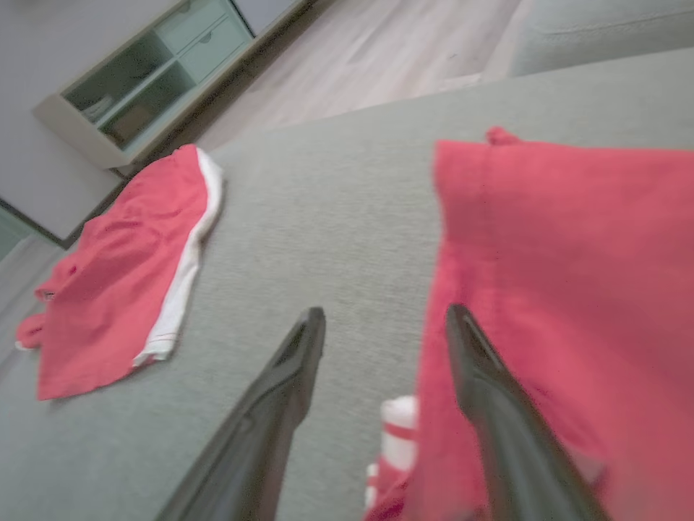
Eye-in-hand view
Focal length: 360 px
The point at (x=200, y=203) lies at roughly 36.2cm from the camera.
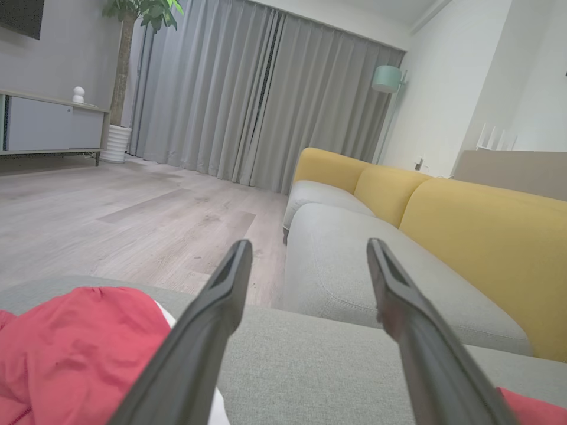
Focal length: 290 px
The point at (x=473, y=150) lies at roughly 174.8cm from the camera.
